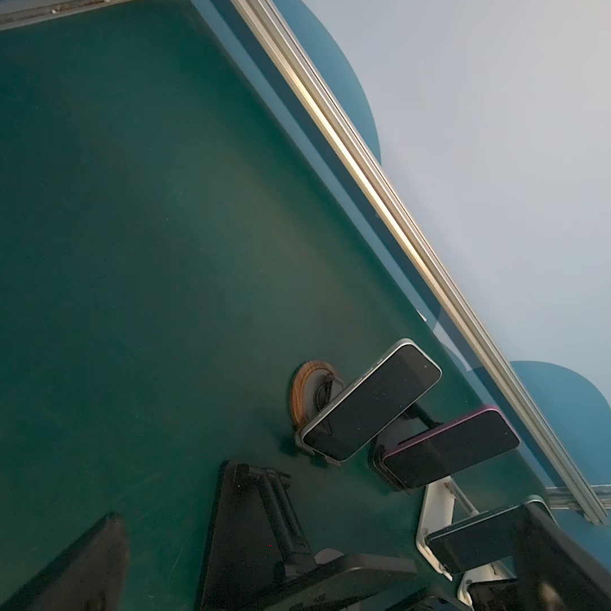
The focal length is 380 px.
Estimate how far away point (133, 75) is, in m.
0.374
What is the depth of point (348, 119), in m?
0.482
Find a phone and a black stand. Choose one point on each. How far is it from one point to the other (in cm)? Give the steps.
Phone: pixel (369, 403), depth ≈ 36.8 cm
Black stand: pixel (236, 581), depth ≈ 29.8 cm
Gap in the image plane ≈ 15.7 cm
Depth gap = 36.8 - 29.8 = 7.0 cm
Straight-line distance = sqrt(gap in the image plane^2 + depth gap^2) = sqrt(15.7^2 + 7.0^2) = 17.2 cm
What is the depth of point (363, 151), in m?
0.493
